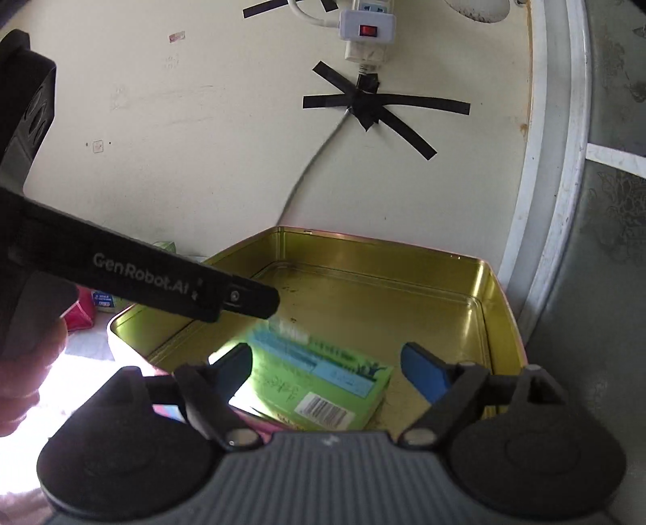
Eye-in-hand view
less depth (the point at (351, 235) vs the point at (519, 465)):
The point at (519, 465).
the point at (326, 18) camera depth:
30.1 cm.
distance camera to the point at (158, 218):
46.6 cm.
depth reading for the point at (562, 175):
31.2 cm.
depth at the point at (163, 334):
24.8 cm.
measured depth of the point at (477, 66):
30.9 cm.
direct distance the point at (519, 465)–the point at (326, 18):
47.0 cm.
